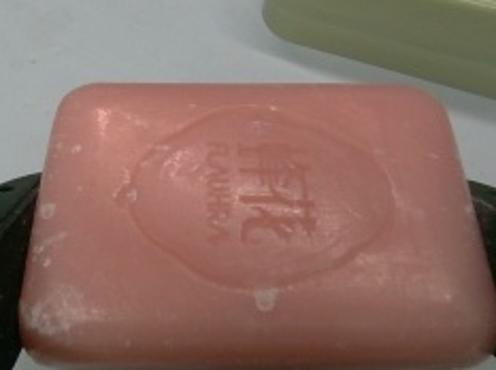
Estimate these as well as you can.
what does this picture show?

a close-up of a pink bar of soap between dark gripper fingers, with a pale green object behind it on a light surface.

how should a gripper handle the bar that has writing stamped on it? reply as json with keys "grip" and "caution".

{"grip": "hold it by two opposite sides with even, gentle pressure", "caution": "soap can be slippery and dents easily, so don't squeeze too hard"}

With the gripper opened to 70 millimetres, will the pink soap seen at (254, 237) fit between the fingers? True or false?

True

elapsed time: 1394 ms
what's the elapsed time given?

the elapsed time is 1394 ms.

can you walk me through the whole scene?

a pink bar of soap with rounded corners fills most of the view, with an oval-like outline and lettering pressed into its top. dark gripper parts show at the left and right edges, and part of a pale green object sits at the top right. everything is over a plain, light greyish surface.

